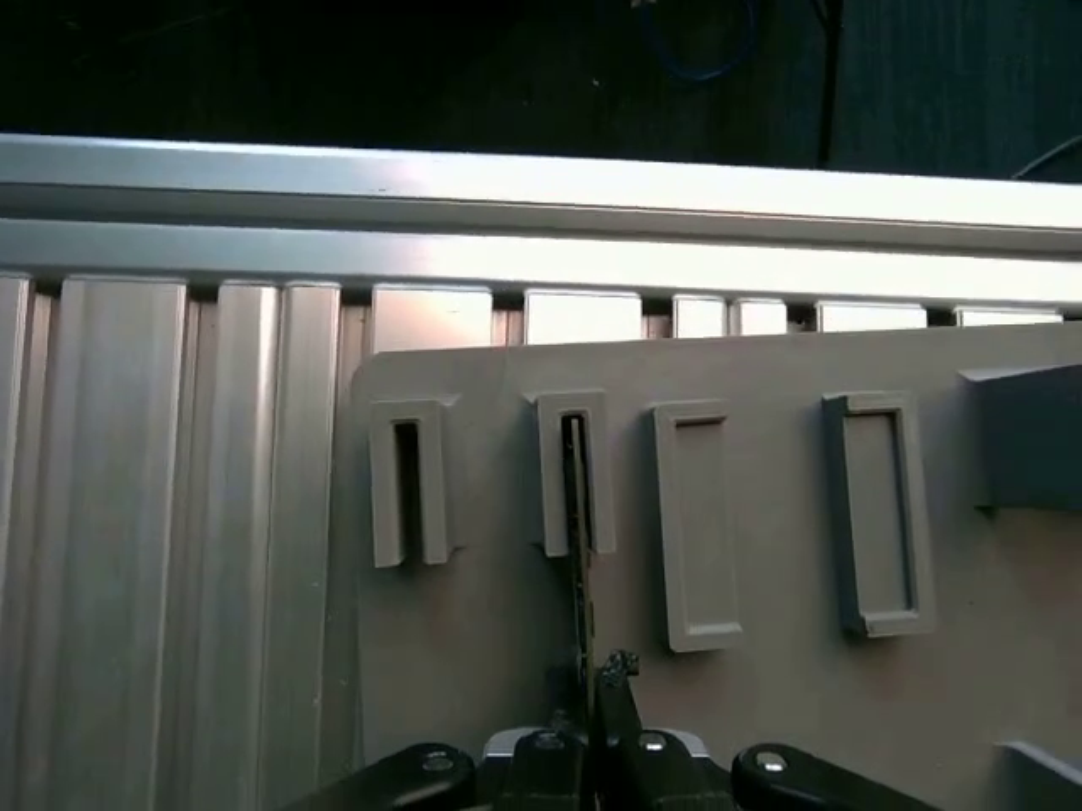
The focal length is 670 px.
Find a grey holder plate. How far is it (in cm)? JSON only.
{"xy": [790, 519], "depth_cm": 16.9}
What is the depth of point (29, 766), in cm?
16.1
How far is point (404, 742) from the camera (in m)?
0.161
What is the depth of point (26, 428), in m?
0.166
